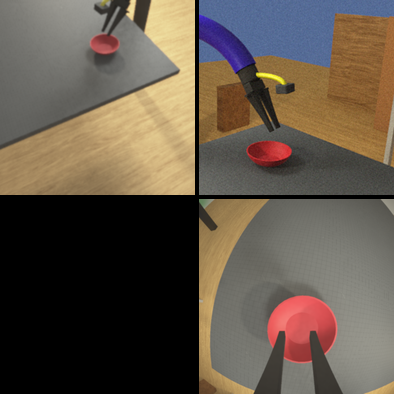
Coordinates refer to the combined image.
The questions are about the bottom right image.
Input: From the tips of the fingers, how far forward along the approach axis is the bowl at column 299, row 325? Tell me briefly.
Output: 3.0 inches.
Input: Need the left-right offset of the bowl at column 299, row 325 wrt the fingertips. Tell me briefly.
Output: 0.2 inches right, approximately.
